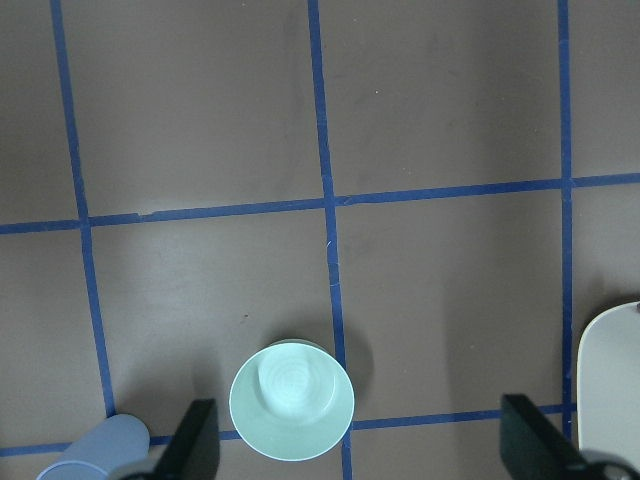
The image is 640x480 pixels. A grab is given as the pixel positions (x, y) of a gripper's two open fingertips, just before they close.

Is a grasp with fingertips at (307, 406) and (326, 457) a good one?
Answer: Yes

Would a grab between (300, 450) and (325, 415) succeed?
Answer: No

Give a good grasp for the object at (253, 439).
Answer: [[327, 394], [361, 397]]

